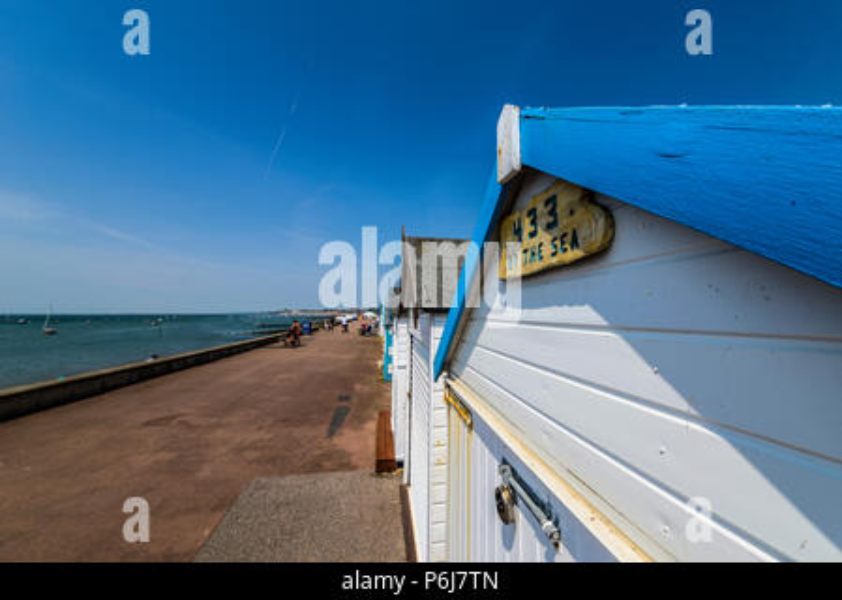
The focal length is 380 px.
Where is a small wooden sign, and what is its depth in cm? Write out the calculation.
Position in the image: (554, 231)
Opposite edges: (501, 255), (604, 209)
Size in the image = √((604 - 501)² + (255 - 209)²) = 113 px
True size ≈ 30.7 cm
Depth = focal length × true size / size in the image = 380 × 30.7 / 113 = 103.2 cm
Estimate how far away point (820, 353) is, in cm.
65.0
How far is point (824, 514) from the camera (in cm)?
64.8
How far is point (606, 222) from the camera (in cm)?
88.9
